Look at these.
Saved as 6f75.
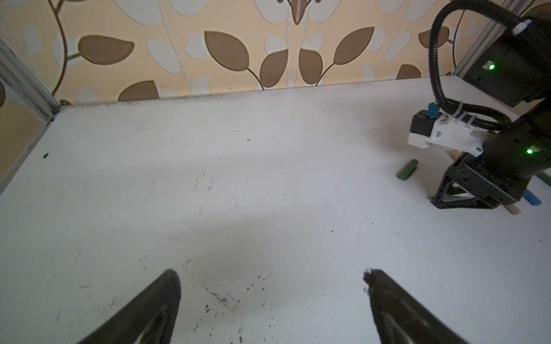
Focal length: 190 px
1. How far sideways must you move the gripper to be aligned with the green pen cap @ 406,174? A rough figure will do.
Right by 0.25 m.
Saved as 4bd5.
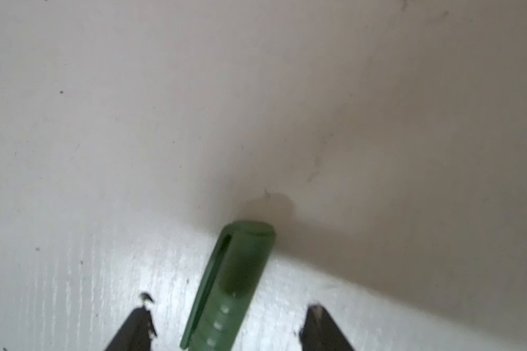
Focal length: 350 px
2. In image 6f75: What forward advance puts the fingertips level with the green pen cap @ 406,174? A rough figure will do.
0.25 m.
